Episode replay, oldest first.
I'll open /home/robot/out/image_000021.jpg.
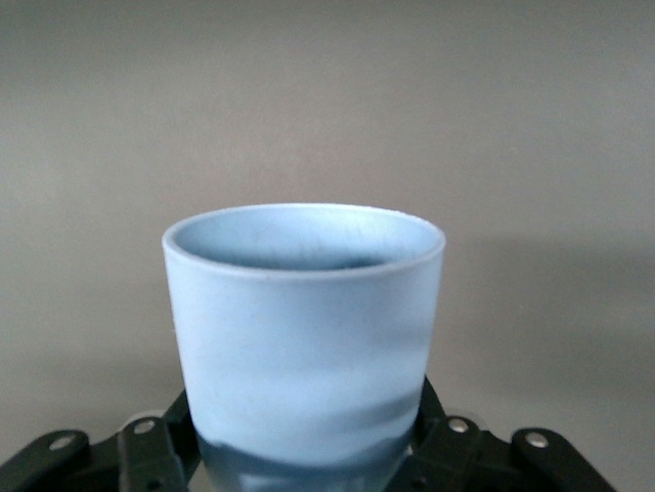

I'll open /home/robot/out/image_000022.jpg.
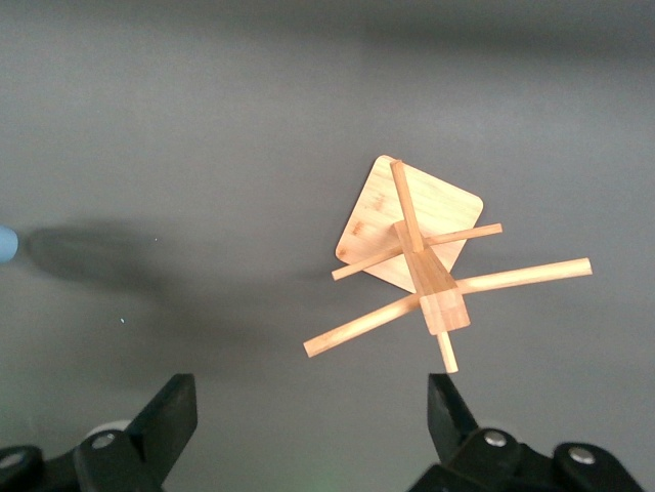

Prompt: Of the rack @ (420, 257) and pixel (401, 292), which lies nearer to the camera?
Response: the rack @ (420, 257)

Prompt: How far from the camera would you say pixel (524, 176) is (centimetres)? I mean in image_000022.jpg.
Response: 53.9 cm

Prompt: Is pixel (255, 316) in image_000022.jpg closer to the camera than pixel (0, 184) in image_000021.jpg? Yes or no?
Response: no

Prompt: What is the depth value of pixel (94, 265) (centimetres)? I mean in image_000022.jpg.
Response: 62.9 cm

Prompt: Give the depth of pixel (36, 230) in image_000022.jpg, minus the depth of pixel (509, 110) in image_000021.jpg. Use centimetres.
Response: 33.9 cm

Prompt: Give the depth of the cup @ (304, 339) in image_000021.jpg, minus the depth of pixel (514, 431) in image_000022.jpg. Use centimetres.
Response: -51.4 cm

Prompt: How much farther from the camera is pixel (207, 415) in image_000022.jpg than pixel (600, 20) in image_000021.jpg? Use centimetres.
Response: 39.0 cm

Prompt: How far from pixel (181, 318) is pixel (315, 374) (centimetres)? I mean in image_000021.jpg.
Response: 3.8 cm

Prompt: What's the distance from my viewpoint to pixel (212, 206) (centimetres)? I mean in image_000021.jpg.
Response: 37.1 cm

